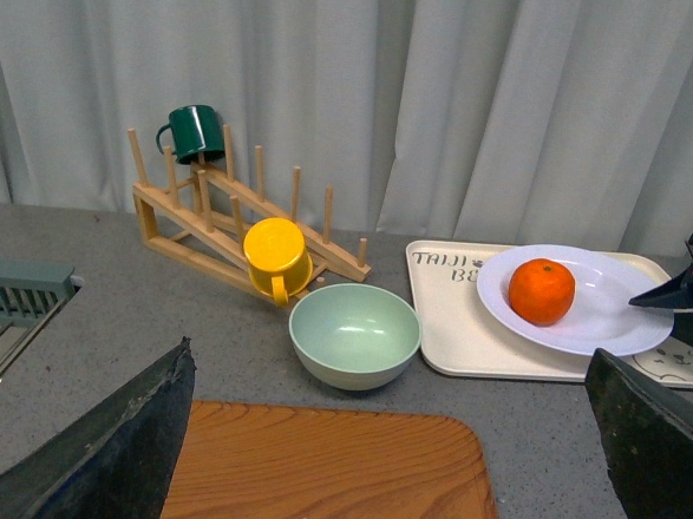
**Point to a wooden board.**
(321, 483)

**Estimate the distance that separates the point at (384, 394) and the plate @ (609, 310). Round it. Spell it out.**
thirty-five centimetres

**Which one is more distant from the lens: the point at (126, 412) or the point at (184, 85)?**
the point at (184, 85)

**I'm trying to tell which is farther from the camera, the point at (342, 130) or the point at (431, 327).**
the point at (342, 130)

